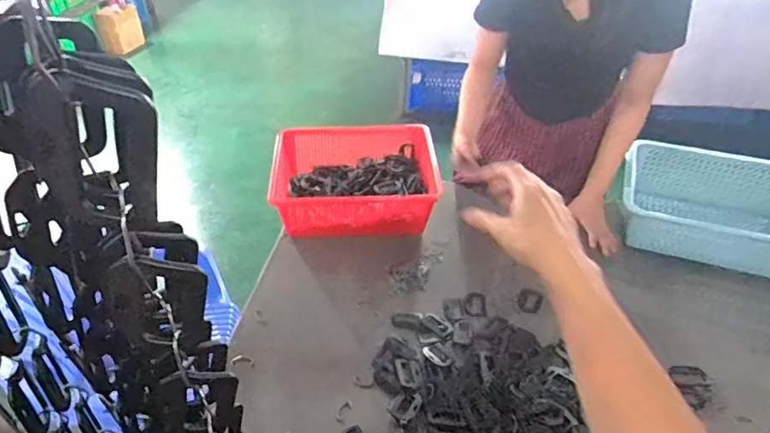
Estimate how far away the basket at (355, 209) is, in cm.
128.4
